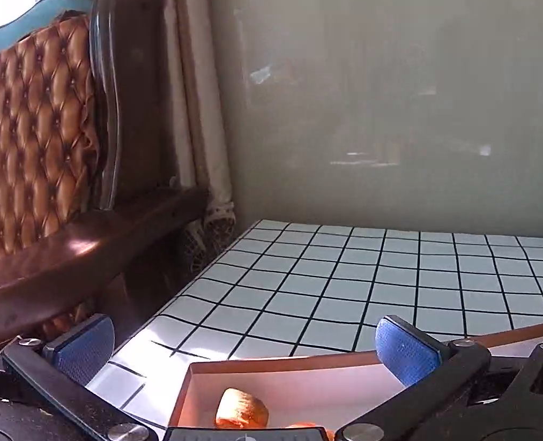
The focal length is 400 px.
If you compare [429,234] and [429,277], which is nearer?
[429,277]

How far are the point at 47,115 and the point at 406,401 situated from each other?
1.838 feet

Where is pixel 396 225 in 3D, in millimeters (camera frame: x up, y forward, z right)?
(-7, 566, 183)

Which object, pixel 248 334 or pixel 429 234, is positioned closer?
pixel 248 334

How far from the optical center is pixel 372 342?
31.2 cm

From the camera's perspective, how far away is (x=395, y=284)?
39.9 cm

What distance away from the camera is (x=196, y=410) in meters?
0.224

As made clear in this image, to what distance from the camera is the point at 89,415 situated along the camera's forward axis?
0.207 feet

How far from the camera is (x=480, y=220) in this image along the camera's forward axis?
517 mm

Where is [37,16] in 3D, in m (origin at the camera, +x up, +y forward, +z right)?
(0.349, 0.534, -0.391)

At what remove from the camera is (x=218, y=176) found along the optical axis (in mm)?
606

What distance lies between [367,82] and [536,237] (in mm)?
328

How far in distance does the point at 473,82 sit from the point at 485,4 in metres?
0.112

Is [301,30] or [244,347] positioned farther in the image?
[301,30]

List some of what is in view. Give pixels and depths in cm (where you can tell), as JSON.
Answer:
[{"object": "brown fruit", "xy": [242, 409]}, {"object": "tray", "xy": [300, 372], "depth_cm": 23.4}]

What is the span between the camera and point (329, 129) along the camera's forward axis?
0.559 m

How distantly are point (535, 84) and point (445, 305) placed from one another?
33.2 cm

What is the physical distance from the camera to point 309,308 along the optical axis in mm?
371
